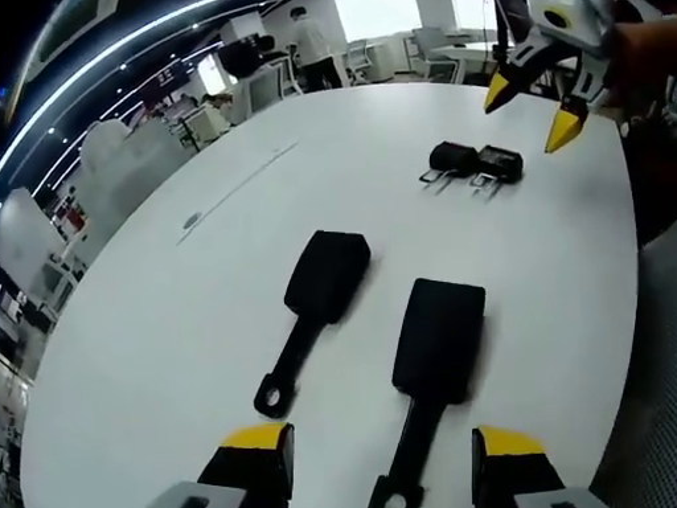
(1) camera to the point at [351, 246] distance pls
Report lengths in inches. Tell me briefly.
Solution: The camera sees the point at [351, 246] at a depth of 8.9 in.
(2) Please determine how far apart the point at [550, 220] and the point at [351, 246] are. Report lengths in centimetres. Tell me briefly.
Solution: The point at [550, 220] and the point at [351, 246] sit about 19.4 cm from each other.
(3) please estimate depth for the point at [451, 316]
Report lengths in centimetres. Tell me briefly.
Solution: The point at [451, 316] appears at a camera distance of 15.6 cm.
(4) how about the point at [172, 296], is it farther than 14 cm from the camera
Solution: Yes
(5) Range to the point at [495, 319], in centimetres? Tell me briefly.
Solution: The distance between the lens and the point at [495, 319] is 17.3 cm.
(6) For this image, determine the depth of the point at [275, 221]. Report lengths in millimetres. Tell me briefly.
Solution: From where the picture was taken, the point at [275, 221] is about 351 mm away.
